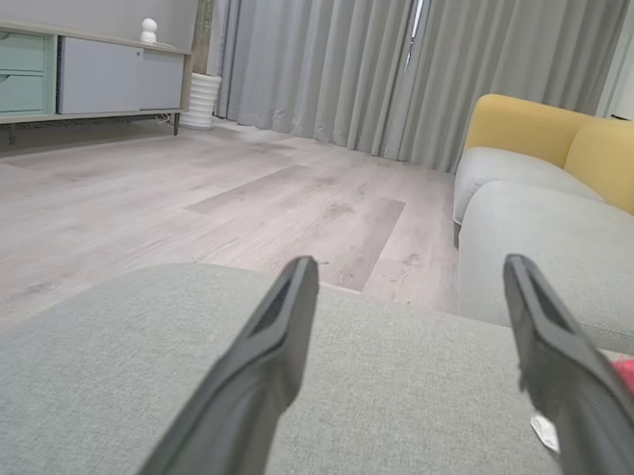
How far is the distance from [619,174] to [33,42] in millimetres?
2323

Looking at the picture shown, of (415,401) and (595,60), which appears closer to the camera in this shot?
(415,401)

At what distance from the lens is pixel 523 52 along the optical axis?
127.87 inches

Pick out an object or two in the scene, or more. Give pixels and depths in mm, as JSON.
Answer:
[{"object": "grey upholstered cushion", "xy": [33, 444], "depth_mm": 269}, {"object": "sofa", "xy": [609, 156], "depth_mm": 1883}, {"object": "pale wooden floor", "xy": [80, 192], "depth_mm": 1775}]

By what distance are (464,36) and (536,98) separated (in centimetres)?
71.7

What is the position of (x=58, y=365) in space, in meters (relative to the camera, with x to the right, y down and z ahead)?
(-0.162, 0.082, 0.329)

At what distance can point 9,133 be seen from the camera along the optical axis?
2368 millimetres

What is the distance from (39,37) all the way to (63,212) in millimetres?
822

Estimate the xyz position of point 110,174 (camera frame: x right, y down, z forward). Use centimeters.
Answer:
(-80.4, -25.1, 203.2)

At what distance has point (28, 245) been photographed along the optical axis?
4.382ft

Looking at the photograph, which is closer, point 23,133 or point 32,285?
point 32,285

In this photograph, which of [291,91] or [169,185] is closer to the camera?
[169,185]

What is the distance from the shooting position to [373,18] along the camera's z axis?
3.497 meters

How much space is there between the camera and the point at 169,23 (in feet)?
10.465

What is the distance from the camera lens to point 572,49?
10.316 ft

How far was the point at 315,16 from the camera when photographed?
11.853 ft

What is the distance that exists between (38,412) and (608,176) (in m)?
2.120

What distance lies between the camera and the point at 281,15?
367.2 centimetres
